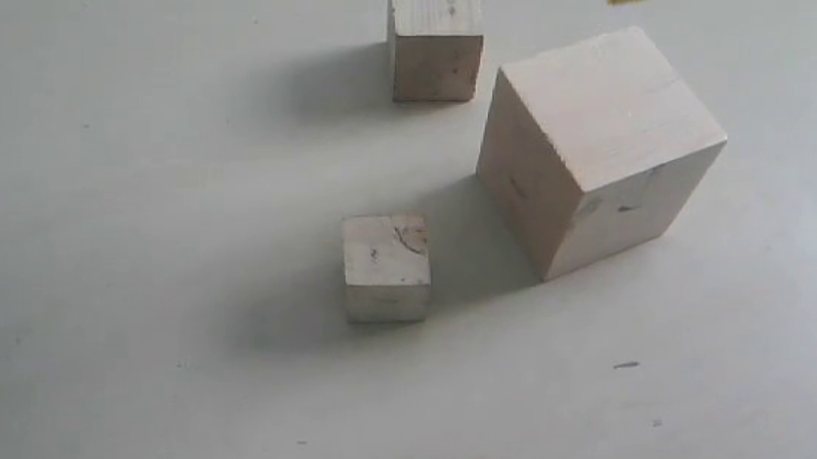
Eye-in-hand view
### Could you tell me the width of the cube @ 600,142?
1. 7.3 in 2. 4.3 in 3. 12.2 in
2

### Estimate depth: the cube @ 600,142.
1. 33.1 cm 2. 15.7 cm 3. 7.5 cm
1

